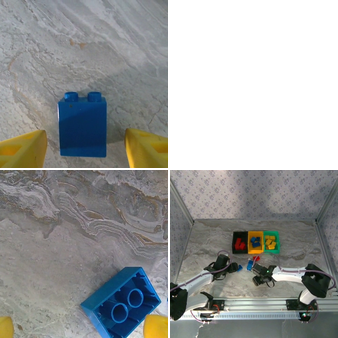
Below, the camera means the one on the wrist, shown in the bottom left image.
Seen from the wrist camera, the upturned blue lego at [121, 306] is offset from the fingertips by 31 mm right.
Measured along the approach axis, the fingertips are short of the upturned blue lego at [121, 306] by 31 mm.
